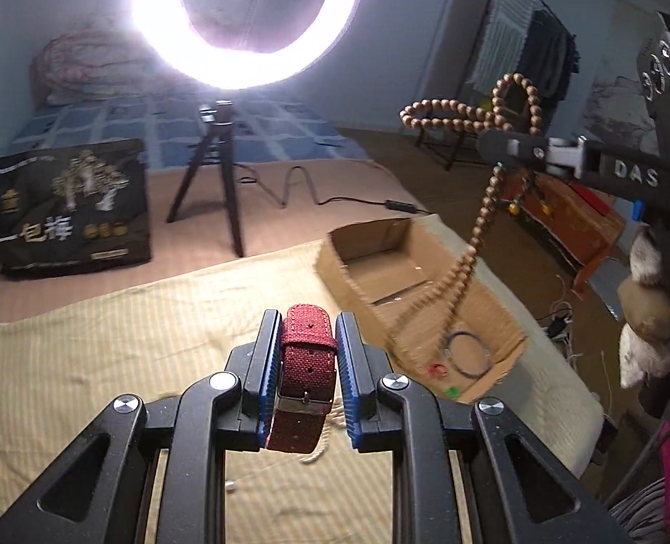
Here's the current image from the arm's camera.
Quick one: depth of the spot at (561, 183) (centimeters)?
148.5 cm
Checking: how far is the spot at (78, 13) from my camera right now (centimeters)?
46.4 cm
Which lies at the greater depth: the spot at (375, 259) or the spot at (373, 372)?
the spot at (375, 259)
